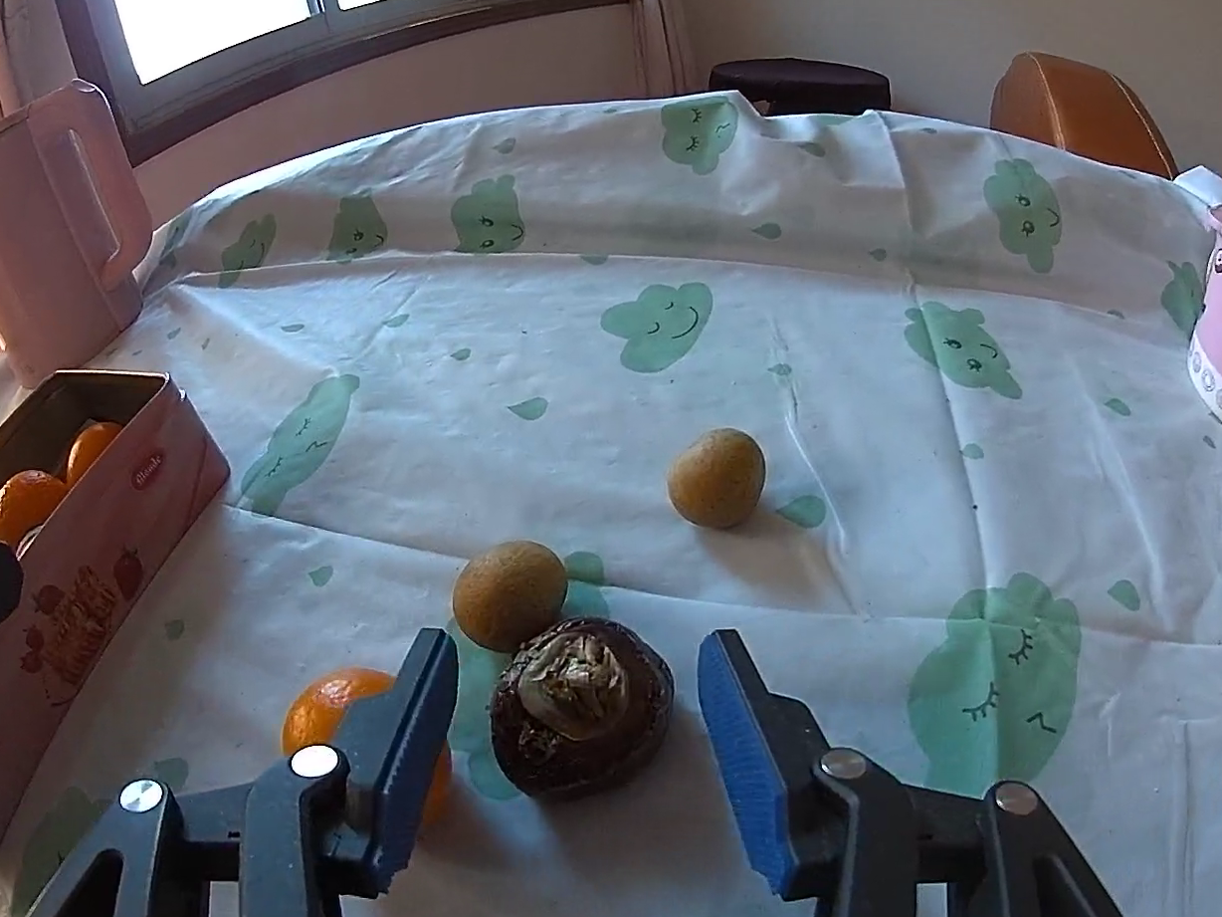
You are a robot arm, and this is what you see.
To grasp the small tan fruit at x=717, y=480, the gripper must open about 0.028 m.
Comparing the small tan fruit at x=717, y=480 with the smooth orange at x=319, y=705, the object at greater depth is the small tan fruit.
